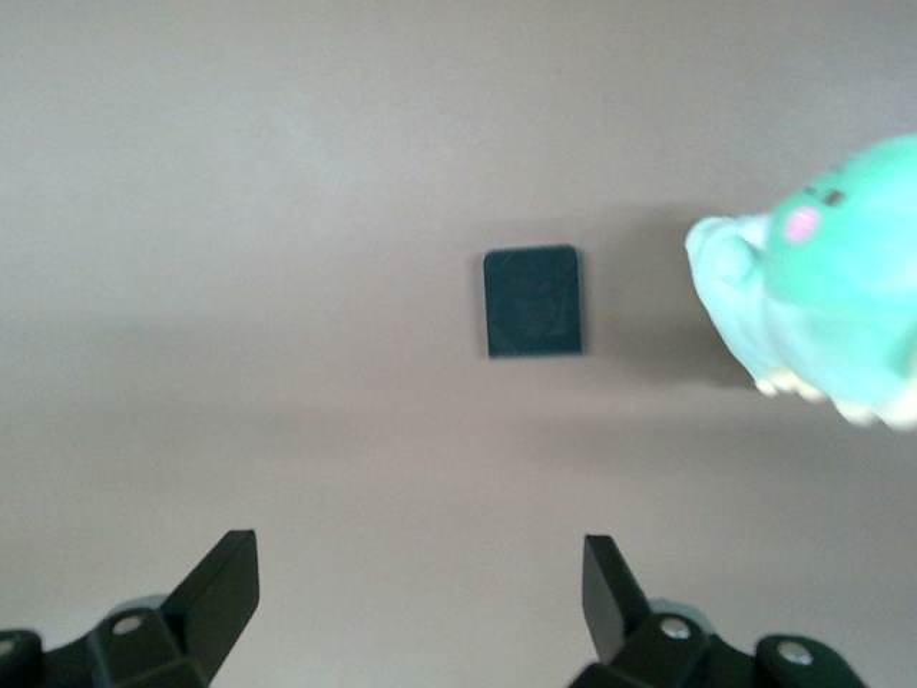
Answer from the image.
the green plush toy located at column 831, row 300 lateral position vs fingertips: Right by 18.0 centimetres.
Gripper-view vertical move to the green plush toy located at column 831, row 300: Up.
the green plush toy located at column 831, row 300 distance from viewpoint: 25.0 centimetres.
